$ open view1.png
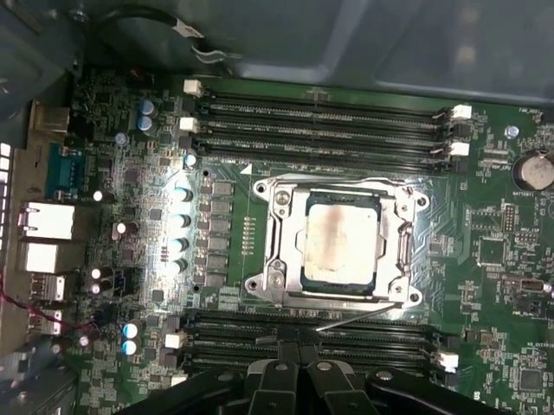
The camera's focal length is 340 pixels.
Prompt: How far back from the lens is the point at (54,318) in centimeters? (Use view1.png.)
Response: ~16.3 centimeters

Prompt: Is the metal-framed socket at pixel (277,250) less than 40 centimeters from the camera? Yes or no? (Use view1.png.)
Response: yes

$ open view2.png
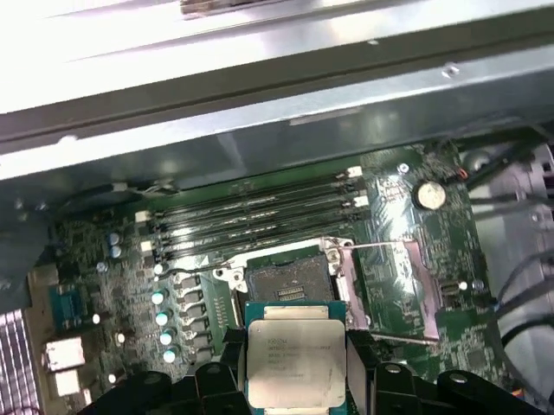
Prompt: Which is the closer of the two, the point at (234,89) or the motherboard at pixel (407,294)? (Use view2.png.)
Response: the point at (234,89)

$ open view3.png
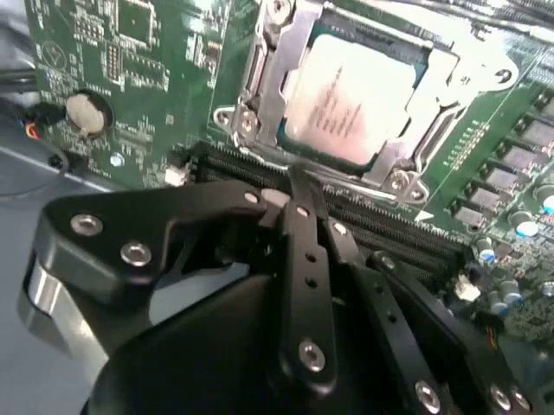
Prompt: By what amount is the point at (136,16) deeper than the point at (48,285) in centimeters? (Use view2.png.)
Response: ~4.1 centimeters

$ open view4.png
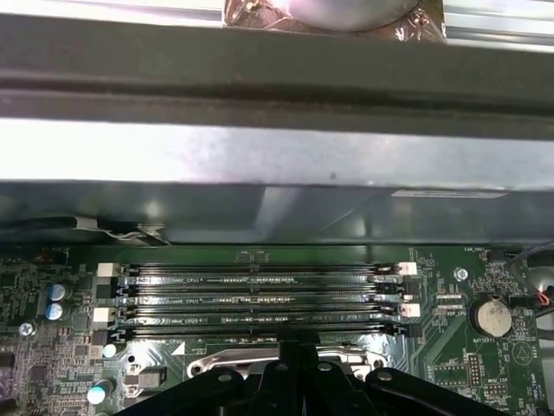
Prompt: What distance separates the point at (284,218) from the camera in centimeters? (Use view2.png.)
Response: ~24.8 centimeters

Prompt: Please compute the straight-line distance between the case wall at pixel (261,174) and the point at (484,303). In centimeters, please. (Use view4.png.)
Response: ~19.9 centimeters

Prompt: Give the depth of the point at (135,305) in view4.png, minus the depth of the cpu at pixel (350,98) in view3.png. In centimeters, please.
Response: 4.2 centimeters

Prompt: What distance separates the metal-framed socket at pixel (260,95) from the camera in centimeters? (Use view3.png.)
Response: ~14.1 centimeters

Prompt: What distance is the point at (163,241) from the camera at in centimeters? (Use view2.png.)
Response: ~24.2 centimeters

